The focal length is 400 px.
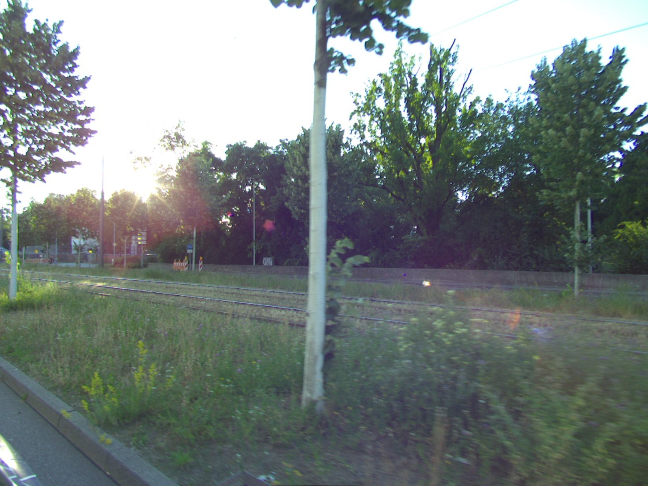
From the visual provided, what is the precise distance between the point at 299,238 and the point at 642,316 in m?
27.8

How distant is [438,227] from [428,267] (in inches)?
174

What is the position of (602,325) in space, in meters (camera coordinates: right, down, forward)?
(5.21, 1.49, 7.67)

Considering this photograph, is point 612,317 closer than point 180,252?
Yes

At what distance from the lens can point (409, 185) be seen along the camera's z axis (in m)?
26.9

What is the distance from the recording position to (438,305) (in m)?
10.8

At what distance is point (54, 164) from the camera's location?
9.76 m

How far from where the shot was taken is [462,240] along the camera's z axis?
25.1 metres

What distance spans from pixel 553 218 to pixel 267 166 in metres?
22.0

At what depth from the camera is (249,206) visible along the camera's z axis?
4045 centimetres

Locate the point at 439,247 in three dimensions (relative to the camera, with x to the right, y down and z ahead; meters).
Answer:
(7.83, 0.29, 27.66)

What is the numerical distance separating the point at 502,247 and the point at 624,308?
53.0 feet

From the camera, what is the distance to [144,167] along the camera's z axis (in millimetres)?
58873

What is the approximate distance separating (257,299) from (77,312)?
16.1 ft

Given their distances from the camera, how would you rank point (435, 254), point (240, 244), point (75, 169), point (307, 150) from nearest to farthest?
point (307, 150) → point (75, 169) → point (435, 254) → point (240, 244)

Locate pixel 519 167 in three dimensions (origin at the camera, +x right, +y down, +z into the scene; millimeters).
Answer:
(10626, -3983, 22280)

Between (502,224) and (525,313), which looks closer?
(525,313)

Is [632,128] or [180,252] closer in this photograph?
[632,128]

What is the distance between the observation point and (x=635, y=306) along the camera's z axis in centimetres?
900

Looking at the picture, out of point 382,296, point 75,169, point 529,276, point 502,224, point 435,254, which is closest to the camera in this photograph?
point 75,169

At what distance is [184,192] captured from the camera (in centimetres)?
2405

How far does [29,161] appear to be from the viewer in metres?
9.61

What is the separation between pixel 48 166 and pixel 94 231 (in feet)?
105
